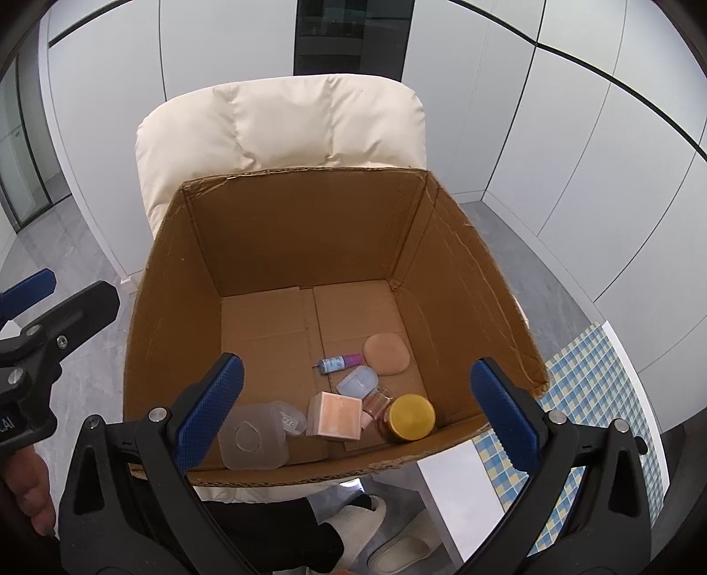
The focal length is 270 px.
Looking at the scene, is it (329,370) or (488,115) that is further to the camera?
(488,115)

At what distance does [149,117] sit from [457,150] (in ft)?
3.993

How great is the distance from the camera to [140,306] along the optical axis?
6.02 inches

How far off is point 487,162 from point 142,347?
61.79 inches

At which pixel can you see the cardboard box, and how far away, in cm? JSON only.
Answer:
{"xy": [309, 248], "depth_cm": 36.4}

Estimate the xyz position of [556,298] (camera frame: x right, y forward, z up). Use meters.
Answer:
(0.981, 1.050, -0.094)

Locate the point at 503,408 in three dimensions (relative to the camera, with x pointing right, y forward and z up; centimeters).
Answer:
(5.1, 7.5, -4.4)

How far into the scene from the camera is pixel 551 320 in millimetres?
973

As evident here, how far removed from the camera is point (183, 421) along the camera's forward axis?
0.061 meters

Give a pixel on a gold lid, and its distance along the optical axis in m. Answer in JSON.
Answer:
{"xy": [409, 417], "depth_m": 0.271}

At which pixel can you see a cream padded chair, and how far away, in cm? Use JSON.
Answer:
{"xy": [283, 128], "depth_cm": 38.7}

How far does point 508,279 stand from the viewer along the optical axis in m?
1.098

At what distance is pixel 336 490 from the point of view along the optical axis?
581 mm

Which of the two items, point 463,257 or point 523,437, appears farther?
point 463,257

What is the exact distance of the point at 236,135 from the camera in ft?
1.203

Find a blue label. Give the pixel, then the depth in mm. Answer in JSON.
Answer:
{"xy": [338, 364], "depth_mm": 344}

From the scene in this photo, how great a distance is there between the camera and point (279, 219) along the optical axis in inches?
12.26

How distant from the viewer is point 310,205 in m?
0.307

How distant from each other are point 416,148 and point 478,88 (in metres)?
0.831

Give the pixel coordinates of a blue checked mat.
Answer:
[588,398]

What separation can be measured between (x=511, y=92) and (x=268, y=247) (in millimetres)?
1351
